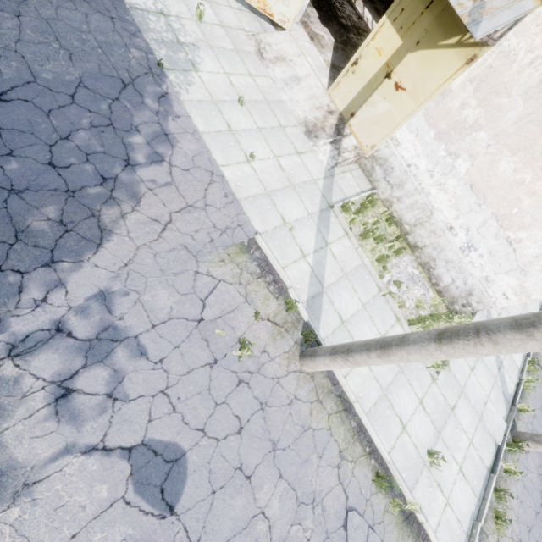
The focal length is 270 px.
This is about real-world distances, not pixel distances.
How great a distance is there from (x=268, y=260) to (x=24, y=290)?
4430 mm

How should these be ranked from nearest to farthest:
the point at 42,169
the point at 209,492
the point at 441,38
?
the point at 209,492
the point at 42,169
the point at 441,38

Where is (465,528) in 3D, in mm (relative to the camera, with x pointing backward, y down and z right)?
(-6691, 6346, 4799)

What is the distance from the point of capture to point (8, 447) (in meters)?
3.49

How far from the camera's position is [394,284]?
8586 millimetres

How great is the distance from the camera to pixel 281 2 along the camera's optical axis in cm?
936

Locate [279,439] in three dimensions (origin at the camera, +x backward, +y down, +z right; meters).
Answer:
(-5.21, 3.25, 0.17)

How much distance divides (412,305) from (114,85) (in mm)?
9978

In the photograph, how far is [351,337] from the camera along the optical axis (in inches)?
275

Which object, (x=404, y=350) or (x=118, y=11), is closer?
(x=404, y=350)

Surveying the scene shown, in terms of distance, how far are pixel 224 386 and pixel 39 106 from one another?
6.37 meters

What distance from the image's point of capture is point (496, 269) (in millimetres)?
8164

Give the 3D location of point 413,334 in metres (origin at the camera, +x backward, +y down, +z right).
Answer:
(-3.89, 0.92, 2.05)

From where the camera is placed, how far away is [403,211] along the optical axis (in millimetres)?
9508

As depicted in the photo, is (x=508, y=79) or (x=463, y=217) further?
(x=463, y=217)

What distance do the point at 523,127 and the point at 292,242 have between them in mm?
6329

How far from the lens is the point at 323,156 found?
9102 millimetres

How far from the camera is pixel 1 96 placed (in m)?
4.88

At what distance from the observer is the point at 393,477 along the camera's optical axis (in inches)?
243

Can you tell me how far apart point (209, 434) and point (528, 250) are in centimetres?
927

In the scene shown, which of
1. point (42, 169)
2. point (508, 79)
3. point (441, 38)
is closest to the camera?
point (42, 169)

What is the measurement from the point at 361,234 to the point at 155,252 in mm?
6043

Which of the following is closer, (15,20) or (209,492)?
(209,492)
